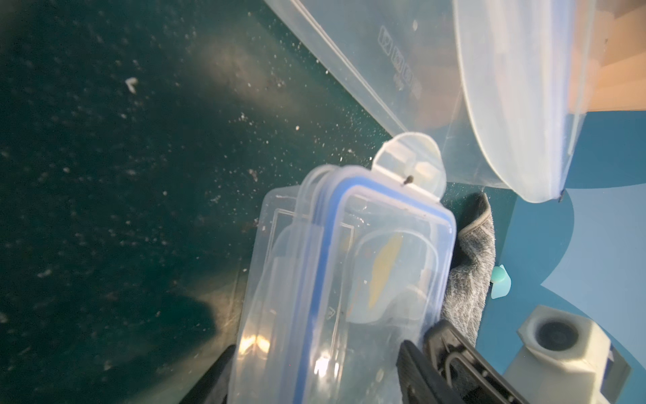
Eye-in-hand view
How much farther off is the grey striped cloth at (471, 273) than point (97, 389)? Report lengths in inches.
7.5in.
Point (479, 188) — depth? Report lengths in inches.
Its depth is about 12.1in.
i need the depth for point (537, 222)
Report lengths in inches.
It's about 19.9in away.
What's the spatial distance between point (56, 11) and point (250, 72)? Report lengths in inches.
Best guess: 1.9in.
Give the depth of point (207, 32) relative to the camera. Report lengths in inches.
Around 3.0in.
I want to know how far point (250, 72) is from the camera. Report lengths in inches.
That's 3.4in.
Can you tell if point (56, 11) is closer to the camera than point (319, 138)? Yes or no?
Yes
